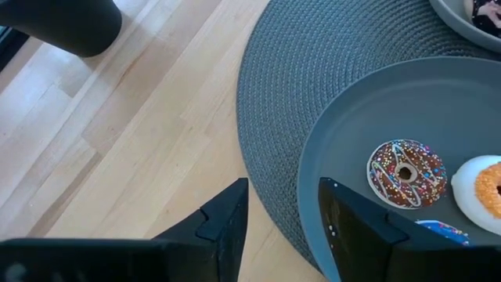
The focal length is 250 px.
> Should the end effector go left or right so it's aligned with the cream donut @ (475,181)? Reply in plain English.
Relative to the gripper, the cream donut @ (475,181) is on the right.
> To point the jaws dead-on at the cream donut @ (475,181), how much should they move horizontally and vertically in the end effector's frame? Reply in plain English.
In gripper coordinates, pointing the fingers straight at the cream donut @ (475,181) calls for a shift of 12.9 centimeters right and 2.0 centimeters down.
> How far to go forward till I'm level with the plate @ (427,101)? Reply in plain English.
To be level with the plate @ (427,101), the gripper must still advance 9.7 centimeters.
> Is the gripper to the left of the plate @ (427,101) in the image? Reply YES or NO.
YES
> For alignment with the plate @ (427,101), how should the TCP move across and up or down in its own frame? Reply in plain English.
Aligning the claw with the plate @ (427,101) in the end effector's frame takes 12.3 centimeters right and 2.0 centimeters up.
